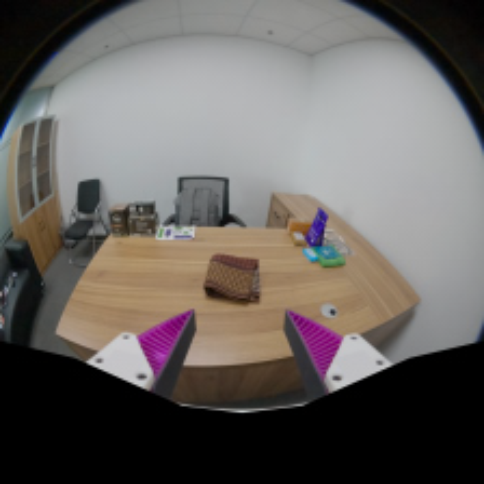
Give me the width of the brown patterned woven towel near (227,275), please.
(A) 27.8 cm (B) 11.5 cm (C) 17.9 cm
C
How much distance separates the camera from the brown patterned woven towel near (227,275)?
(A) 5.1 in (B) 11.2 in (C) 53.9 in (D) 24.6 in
D
